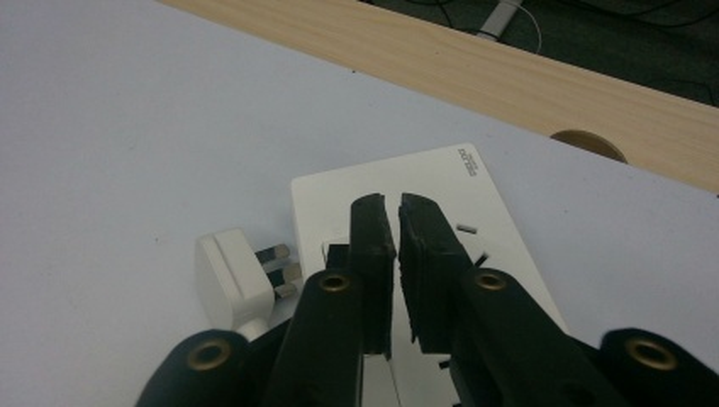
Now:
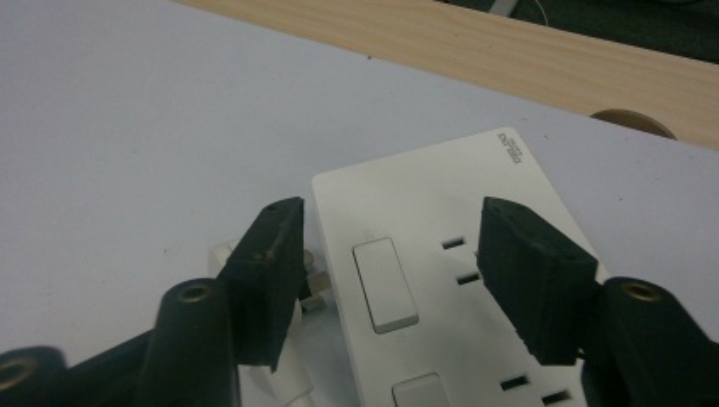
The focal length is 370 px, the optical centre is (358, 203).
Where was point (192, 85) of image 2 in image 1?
[189, 88]
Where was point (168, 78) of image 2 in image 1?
[167, 81]
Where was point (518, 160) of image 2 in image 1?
[473, 173]
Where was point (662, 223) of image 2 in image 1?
[599, 234]
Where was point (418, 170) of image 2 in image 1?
[385, 178]
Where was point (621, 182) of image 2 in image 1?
[568, 197]
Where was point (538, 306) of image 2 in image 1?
on the gripper
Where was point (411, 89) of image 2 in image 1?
[389, 102]
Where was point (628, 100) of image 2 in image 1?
[587, 123]
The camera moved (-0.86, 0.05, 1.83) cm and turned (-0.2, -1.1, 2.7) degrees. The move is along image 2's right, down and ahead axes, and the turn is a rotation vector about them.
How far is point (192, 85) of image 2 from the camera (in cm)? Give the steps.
Match in image 1: (189, 88)
Lens distortion: small
Without the rotation = (189, 88) rotated by (0.2, 1.1, -2.7) degrees = (192, 95)
Parallax in y = 95 - 85 = 10 px
Pixels from centre = 95 - 203 = -108 px
Depth = (focal length × move down - pixels from centre × move ahead) / parallax = (370 × 0.05 - (-108) × 1.83) / 10 = (18.5 - (-197.64)) / 10 = 216.14 / 10 = 21.6 cm
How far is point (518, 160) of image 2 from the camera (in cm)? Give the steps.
Match in image 1: (473, 173)
Lens distortion: small
Without the rotation = (473, 173) rotated by (0.2, 1.1, -2.7) degrees = (479, 166)
Parallax in x = 479 - 518 = -39 px
Pixels from centre = 479 - 358 = 121 px
Depth = (focal length × move right - pixels from centre × move ahead) / parallax = (370 × (-0.86) - 121 × 1.83) / (-39) = (-318.2 - 221.43) / (-39) = -539.63 / (-39) = 13.8 cm
